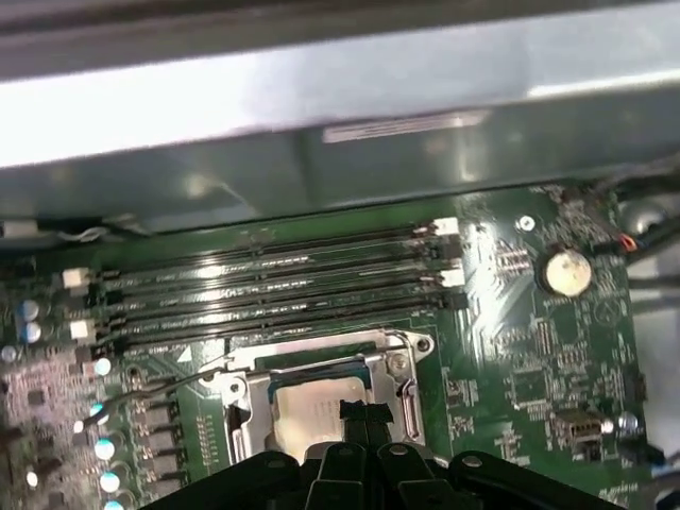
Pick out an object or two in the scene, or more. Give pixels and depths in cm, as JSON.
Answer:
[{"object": "coin battery", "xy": [565, 272], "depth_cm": 18.1}, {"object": "cpu", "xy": [309, 402], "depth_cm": 17.6}]

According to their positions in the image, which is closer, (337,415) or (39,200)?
(39,200)

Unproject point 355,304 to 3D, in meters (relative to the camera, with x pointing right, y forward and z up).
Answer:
(0.007, 0.183, -0.019)

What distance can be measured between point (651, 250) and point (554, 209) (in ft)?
0.188

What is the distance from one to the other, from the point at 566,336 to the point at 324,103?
0.565 feet

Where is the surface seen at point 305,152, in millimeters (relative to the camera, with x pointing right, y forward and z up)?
(-7, 86, 22)

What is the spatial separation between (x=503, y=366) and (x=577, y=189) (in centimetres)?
8.6

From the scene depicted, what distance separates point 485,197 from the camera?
0.610 feet

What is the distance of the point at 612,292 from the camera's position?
0.618ft

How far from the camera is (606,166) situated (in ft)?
0.552

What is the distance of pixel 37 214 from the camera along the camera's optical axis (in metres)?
0.128

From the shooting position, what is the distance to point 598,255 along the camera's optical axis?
188 mm

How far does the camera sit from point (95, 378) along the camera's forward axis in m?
0.182

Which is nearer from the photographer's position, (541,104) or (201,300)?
(541,104)

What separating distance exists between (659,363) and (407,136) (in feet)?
0.658

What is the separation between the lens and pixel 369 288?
183 mm

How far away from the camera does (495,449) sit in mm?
187

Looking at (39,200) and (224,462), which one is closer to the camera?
(39,200)
